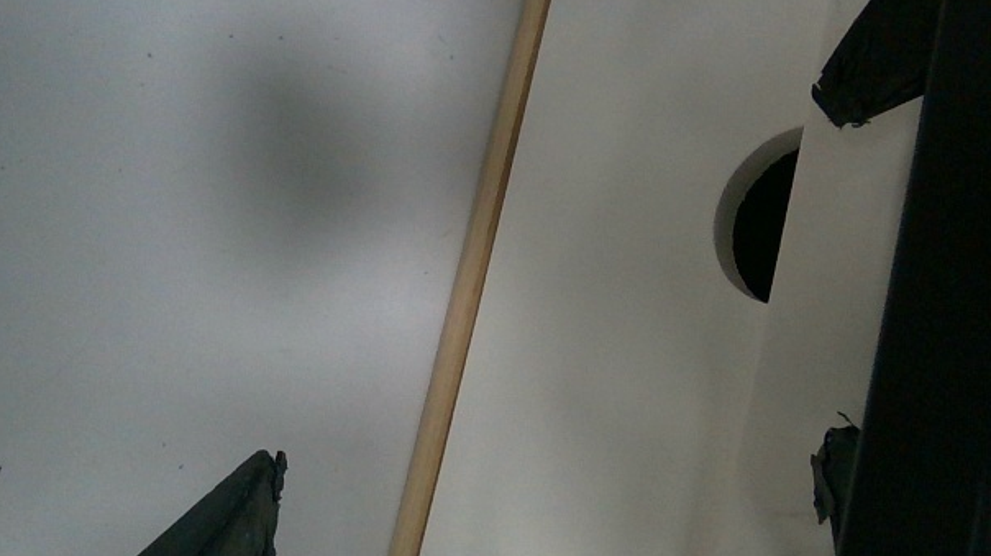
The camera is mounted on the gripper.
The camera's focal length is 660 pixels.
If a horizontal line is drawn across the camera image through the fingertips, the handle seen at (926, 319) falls above it.
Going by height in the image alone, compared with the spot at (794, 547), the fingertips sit higher.
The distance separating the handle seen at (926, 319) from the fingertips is 2.3 in.
